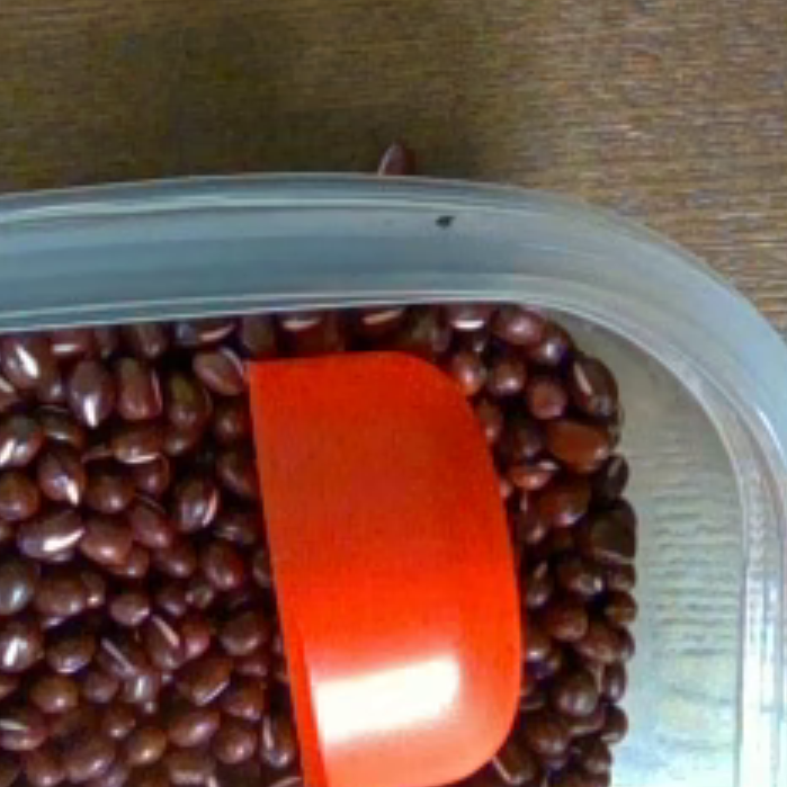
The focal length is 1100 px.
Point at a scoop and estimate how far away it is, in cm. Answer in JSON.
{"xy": [386, 521], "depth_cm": 12.8}
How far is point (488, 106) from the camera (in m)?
0.171
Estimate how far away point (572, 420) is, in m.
0.147
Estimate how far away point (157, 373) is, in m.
0.136
